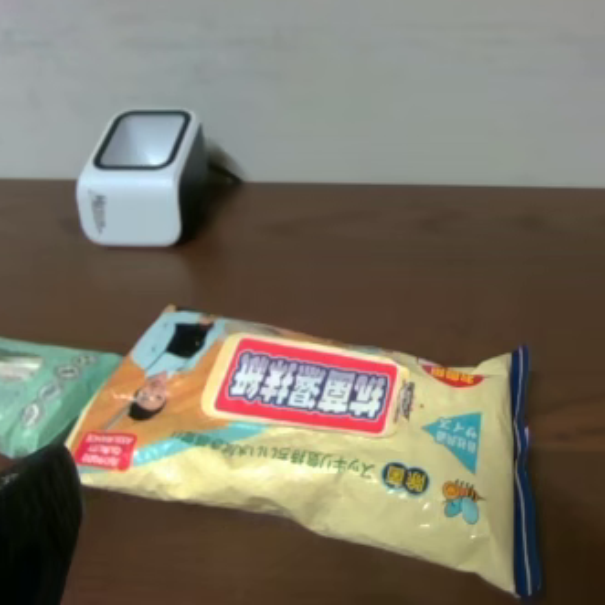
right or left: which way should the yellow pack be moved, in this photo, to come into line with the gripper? right
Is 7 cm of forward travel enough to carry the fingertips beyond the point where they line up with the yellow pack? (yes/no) no
